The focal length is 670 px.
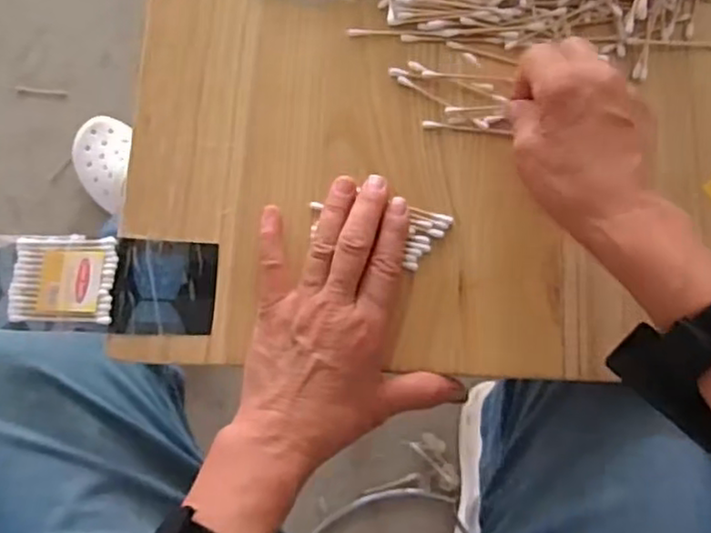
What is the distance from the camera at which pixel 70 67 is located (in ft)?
3.341

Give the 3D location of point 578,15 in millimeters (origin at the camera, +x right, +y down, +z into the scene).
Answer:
(159, -180, 461)

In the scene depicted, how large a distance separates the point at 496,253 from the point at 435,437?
534 millimetres

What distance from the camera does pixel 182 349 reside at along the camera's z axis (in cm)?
44.0

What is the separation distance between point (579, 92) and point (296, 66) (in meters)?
0.205

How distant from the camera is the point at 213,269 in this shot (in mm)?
447

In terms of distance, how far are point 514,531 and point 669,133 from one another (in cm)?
28.8

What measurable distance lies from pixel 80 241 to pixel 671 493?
0.408 m

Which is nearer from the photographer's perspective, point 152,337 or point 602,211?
point 602,211

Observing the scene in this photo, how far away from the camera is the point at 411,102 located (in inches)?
18.12

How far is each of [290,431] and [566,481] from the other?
19.6 centimetres

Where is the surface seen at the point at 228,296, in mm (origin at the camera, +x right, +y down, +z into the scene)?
(-82, 18, 445)

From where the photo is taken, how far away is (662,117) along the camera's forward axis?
456 millimetres

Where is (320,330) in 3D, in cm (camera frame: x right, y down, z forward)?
(-2.0, 3.6, 40.4)

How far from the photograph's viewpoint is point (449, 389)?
43.3cm

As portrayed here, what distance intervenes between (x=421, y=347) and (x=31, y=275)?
0.852 feet

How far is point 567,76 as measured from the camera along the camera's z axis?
13.94 inches

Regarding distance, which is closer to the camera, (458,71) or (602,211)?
(602,211)

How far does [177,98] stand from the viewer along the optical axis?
0.462 metres

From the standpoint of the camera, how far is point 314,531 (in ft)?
3.010
